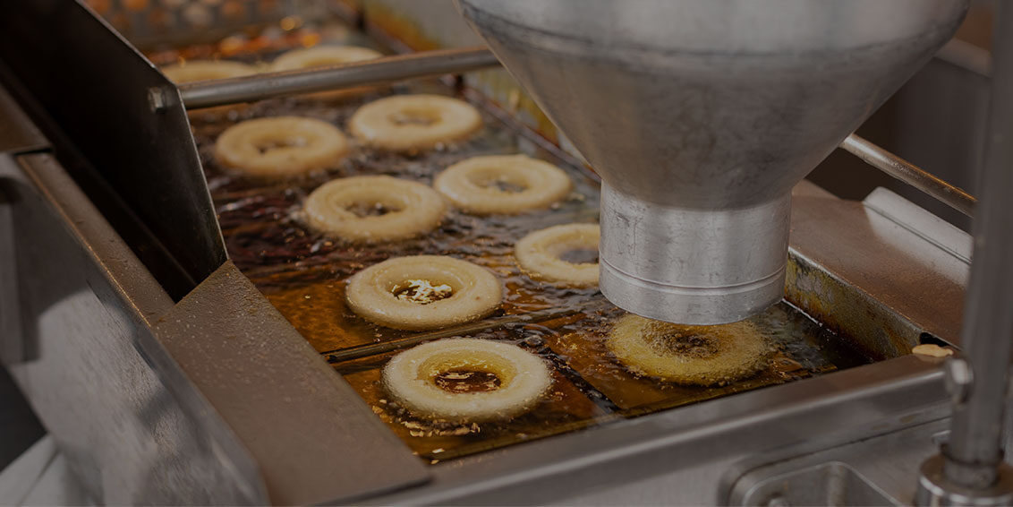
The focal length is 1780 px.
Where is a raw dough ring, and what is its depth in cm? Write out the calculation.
Position in the image: (466, 358)
Edge pixels: (383, 378), (551, 381)
Apparent size = √((551 − 383)² + (381 − 378)²) = 168 px
Real size ≈ 9.3 cm
Depth = focal length × real size / apparent size = 1780 × 9.3 / 168 = 98.5 cm
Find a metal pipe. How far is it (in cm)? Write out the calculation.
Position in the image: (335, 76)
Edge pixels: (183, 98), (496, 58)
Apparent size = √((496 − 183)² + (98 − 58)²) = 316 px
Real size ≈ 20.9 cm
Depth = focal length × real size / apparent size = 1780 × 20.9 / 316 = 117.7 cm
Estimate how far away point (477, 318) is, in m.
1.071
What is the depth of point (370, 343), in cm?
104.0
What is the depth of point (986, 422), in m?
0.770
